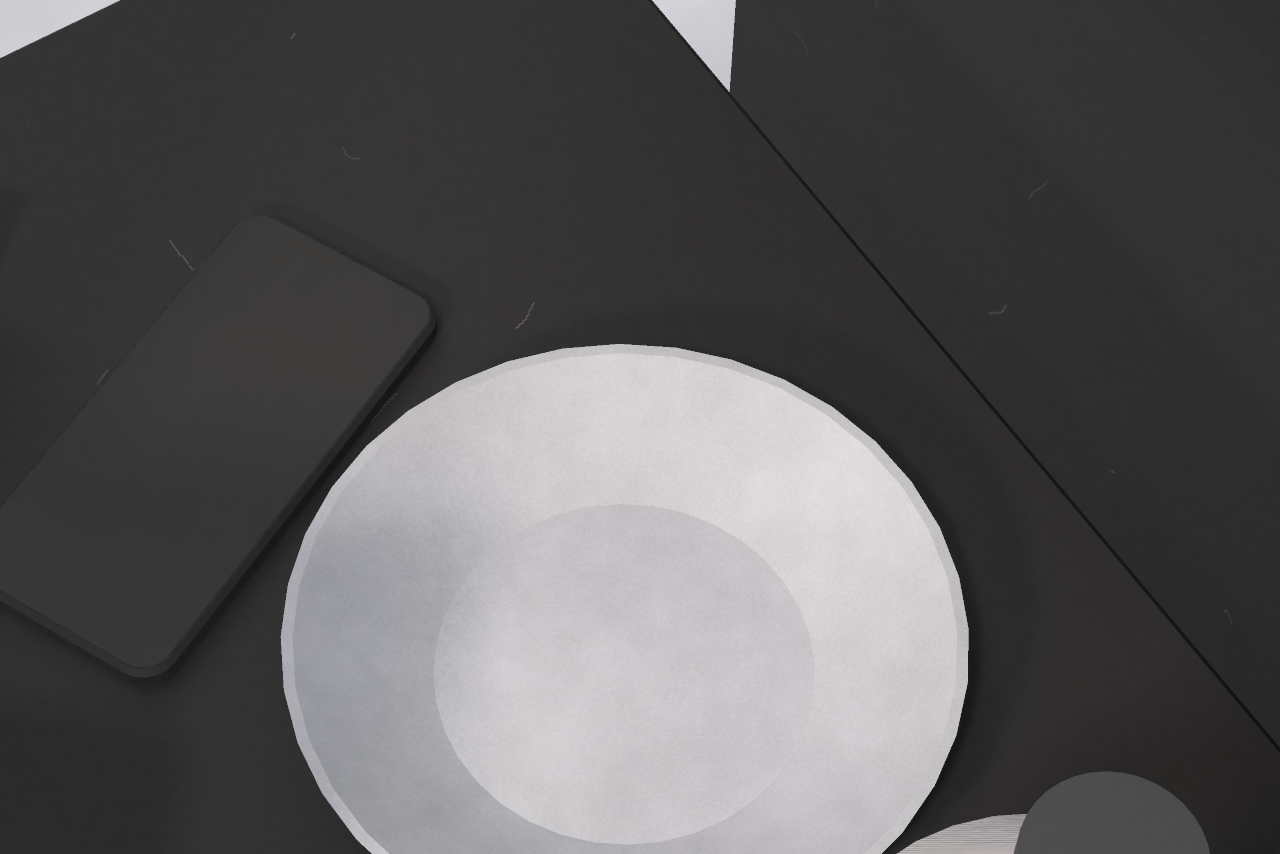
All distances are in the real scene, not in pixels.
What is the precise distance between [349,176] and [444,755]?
0.191 meters

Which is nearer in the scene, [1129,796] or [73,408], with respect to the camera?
[1129,796]

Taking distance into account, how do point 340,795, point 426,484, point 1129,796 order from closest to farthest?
1. point 1129,796
2. point 340,795
3. point 426,484

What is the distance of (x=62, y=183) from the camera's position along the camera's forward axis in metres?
0.947

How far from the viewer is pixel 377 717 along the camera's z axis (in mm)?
846

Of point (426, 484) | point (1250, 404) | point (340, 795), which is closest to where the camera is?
point (340, 795)

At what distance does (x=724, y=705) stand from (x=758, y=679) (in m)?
0.012

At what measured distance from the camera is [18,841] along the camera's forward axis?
33.05 inches

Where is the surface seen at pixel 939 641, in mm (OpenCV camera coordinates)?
(78, 56, 850)

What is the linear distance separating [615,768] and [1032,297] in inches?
12.86

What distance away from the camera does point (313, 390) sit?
90.2cm

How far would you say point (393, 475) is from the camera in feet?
2.870

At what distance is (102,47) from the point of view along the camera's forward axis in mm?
973

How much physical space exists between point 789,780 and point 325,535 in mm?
137

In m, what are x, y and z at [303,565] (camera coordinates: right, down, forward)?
(-0.088, 0.036, 0.855)

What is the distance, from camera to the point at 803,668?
34.05 inches

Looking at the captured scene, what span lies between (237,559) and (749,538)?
13.7 centimetres

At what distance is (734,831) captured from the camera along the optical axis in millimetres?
838

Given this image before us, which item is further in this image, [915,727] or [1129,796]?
[915,727]

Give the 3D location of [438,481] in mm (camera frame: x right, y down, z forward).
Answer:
(-54, 15, 880)

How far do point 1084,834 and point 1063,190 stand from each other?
570mm

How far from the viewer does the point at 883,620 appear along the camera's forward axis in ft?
2.828

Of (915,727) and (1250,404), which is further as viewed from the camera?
(1250,404)
